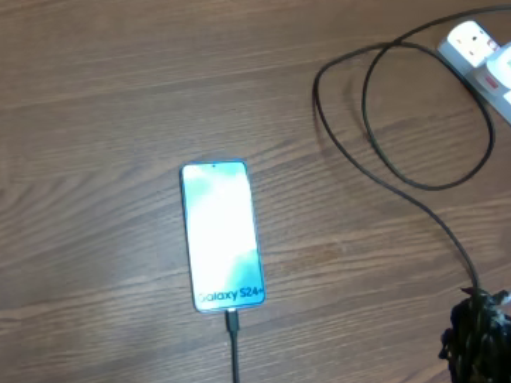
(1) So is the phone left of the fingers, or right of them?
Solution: right
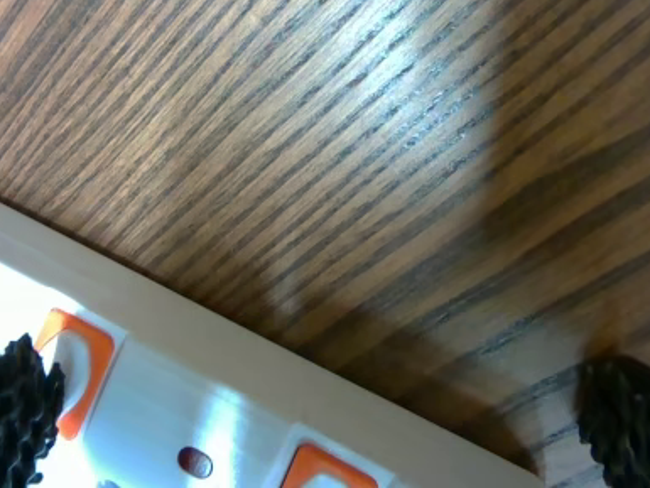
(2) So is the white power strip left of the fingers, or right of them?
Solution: left
